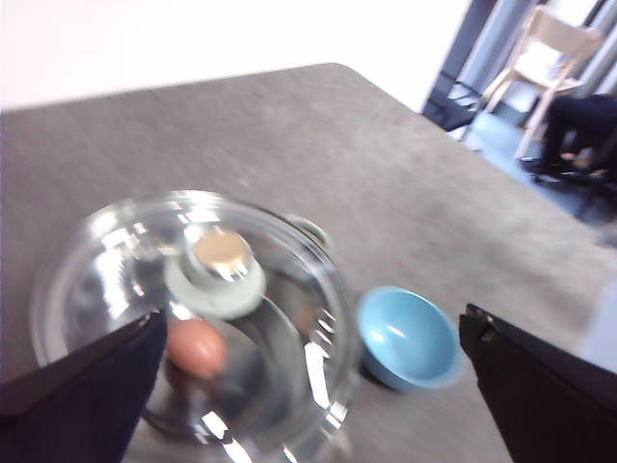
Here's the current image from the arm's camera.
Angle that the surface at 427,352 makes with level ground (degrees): 47
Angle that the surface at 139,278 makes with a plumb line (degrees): 37
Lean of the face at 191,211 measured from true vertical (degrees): 47
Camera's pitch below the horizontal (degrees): 42
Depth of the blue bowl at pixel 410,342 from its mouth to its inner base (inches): 1.9
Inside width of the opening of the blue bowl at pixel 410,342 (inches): 4.4
